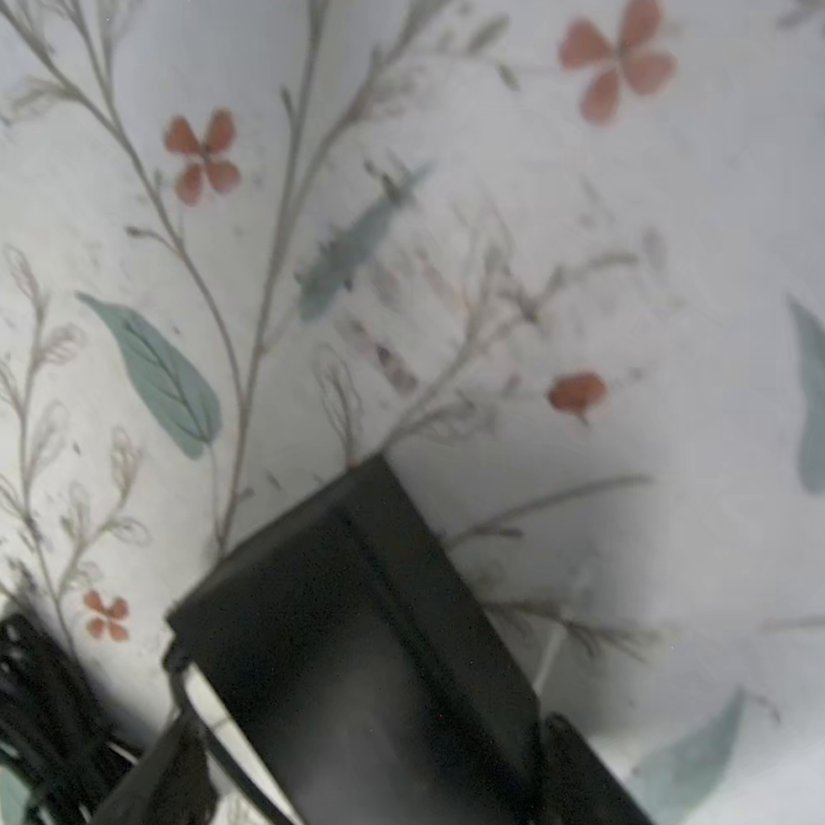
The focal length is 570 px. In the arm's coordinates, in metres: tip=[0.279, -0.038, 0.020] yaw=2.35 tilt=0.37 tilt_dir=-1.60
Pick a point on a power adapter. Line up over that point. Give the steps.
Power adapter: pixel (360, 697)
Going straight down, the gripper lands at: (364, 745)
Error right in the image ≈ 0.003 m
Error up in the image ≈ 0.019 m
Image right, in the arm's axes = (cos(yaw), sin(yaw)) = (cos(2.35), sin(2.35)) = (-0.703, 0.711)
Image up, in the arm's axes = (-sin(yaw), cos(yaw)) = (-0.711, -0.703)
Move = error right · image right + error up · image up = 0.003 · (-0.703, 0.711) + 0.019 · (-0.711, -0.703) = (-0.016, -0.011) m
Target = tip + move = (0.279, -0.038) + (-0.016, -0.011) = (0.263, -0.049) m
Length of the move = √((-0.016)² + (-0.011)²) = 0.019 m
Lined up already (within 0.02 m)? 0.019 < 0.02, so yes
